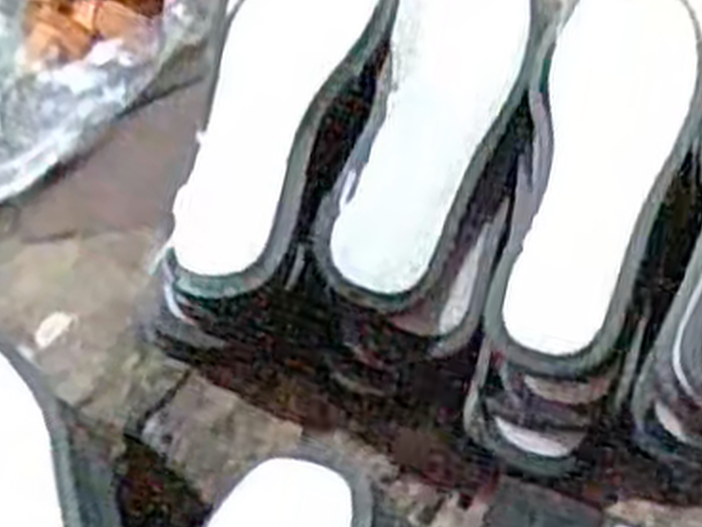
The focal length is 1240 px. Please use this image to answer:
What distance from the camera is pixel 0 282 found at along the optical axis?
74.7cm

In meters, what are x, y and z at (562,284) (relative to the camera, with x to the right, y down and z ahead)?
(0.101, 0.010, 0.588)

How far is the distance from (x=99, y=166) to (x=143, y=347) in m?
0.180

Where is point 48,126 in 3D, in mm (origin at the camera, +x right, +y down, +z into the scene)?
(-193, -88, 809)

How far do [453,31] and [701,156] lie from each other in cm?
14.6

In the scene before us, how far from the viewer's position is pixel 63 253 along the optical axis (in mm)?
753

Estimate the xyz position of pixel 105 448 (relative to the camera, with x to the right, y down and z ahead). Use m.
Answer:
(-0.123, 0.093, 0.635)

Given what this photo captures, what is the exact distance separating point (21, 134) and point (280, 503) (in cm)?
36.2

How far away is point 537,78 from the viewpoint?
64.4 centimetres

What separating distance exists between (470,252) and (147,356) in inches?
7.19

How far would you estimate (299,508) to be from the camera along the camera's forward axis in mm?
542

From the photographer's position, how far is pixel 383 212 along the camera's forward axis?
23.89 inches

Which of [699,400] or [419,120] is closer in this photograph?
[699,400]

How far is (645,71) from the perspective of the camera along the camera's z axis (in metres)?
0.634

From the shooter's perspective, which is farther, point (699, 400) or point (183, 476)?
point (183, 476)

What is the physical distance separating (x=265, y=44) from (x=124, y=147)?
8.17 inches

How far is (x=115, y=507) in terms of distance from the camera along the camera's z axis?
23.71 inches

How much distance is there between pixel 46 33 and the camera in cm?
85.3

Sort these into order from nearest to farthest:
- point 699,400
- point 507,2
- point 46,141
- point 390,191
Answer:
point 699,400 < point 390,191 < point 507,2 < point 46,141

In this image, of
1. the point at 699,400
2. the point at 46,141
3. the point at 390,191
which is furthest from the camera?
the point at 46,141

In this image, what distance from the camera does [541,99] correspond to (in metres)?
0.637

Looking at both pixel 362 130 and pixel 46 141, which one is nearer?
pixel 362 130

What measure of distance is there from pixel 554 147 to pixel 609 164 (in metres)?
0.030
